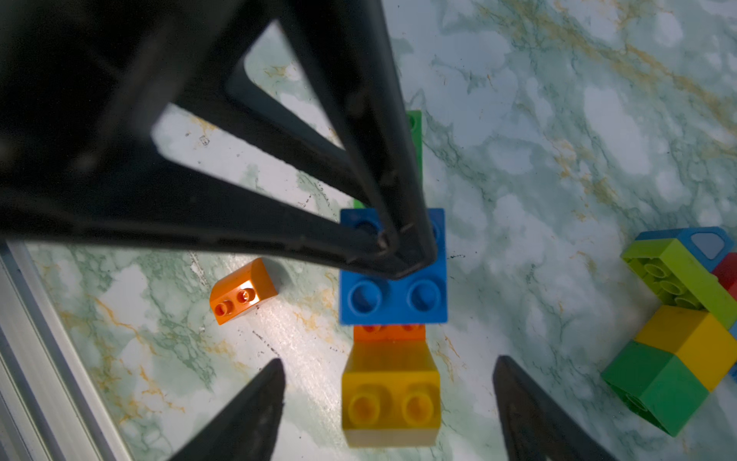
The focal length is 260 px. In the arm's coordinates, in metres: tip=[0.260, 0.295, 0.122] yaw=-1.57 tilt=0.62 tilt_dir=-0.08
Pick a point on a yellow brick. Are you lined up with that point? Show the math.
Yellow brick: pixel (390, 398)
Going straight down, the gripper lands at: (384, 372)
Offset right in the picture ≈ 0.001 m
Offset up in the picture ≈ 0.000 m
Picture right, in the arm's axes = (cos(yaw), sin(yaw)) = (cos(-1.57), sin(-1.57)) = (0.001, -1.000)
Picture up, in the arm's axes = (-sin(yaw), cos(yaw)) = (1.000, 0.001)
Move = offset right * picture right + offset up * picture up = 0.001 * (0.001, -1.000) + 0.000 * (1.000, 0.001) = (0.000, -0.001) m
Target = tip + move = (0.260, 0.295) + (0.000, -0.001) = (0.260, 0.294) m
Length of the move = sqrt(0.000^2 + (-0.001)^2) = 0.001 m
Lined up (within 0.02 m)? 0.001 < 0.02, so yes
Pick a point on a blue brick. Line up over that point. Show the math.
Blue brick: pixel (392, 296)
Going straight down, the gripper lands at: (384, 372)
Offset right in the picture ≈ 0.000 m
Offset up in the picture ≈ 0.028 m
Picture right, in the arm's axes = (cos(yaw), sin(yaw)) = (cos(-1.57), sin(-1.57)) = (0.001, -1.000)
Picture up, in the arm's axes = (-sin(yaw), cos(yaw)) = (1.000, 0.001)
Move = offset right * picture right + offset up * picture up = 0.000 * (0.001, -1.000) + 0.028 * (1.000, 0.001) = (0.028, 0.000) m
Target = tip + move = (0.260, 0.295) + (0.028, 0.000) = (0.288, 0.295) m
Length of the move = sqrt(0.028^2 + 0.000^2) = 0.028 m
Lined up already (within 0.02 m)? 0.028 >= 0.02, so no
